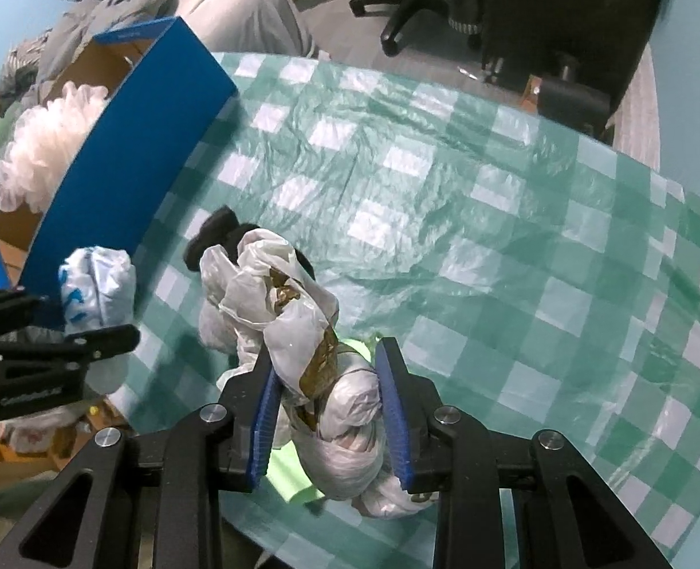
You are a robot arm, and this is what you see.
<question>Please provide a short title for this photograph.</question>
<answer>Robotic Gripper Handling Knotted Plastic Bags</answer>
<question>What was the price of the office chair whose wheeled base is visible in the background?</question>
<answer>The price of the chair cannot be determined from the photograph.</answer>
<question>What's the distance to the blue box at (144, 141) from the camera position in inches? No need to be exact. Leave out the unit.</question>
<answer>10</answer>
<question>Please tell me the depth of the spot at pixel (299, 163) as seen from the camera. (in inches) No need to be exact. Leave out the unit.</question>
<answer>11</answer>
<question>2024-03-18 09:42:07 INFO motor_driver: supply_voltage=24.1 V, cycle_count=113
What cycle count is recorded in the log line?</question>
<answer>113</answer>
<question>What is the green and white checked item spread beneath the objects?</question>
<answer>A plastic tablecloth</answer>
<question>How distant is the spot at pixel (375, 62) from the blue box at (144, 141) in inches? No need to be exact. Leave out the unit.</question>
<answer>47</answer>
